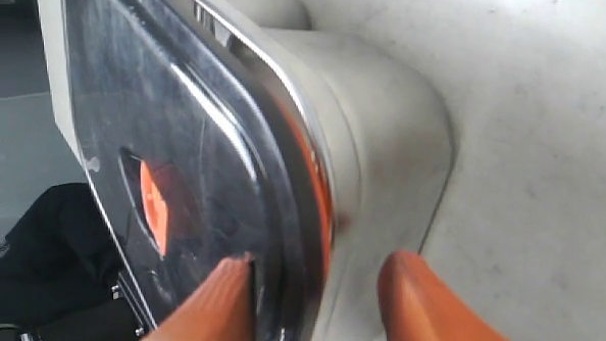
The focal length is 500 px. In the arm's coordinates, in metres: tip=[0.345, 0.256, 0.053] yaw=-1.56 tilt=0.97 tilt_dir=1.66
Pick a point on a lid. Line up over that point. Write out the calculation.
Lid: pixel (174, 137)
Where the gripper would land: (322, 289)
Error right in the image ~ -0.055 m
Error up in the image ~ 0.024 m
Image right, in the arm's axes = (cos(yaw), sin(yaw)) = (cos(-1.56), sin(-1.56)) = (0.011, -1.000)
Image up, in the arm's axes = (-sin(yaw), cos(yaw)) = (1.000, 0.011)
Move = error right * image right + error up * image up = -0.055 * (0.011, -1.000) + 0.024 * (1.000, 0.011) = (0.023, 0.055) m
New position = tip + move = (0.345, 0.256) + (0.023, 0.055) = (0.368, 0.311) m
Distance to move = sqrt(0.023**2 + 0.055**2) = 0.060 m
Lined up already (within 0.02 m)? 0.060 >= 0.02, so no
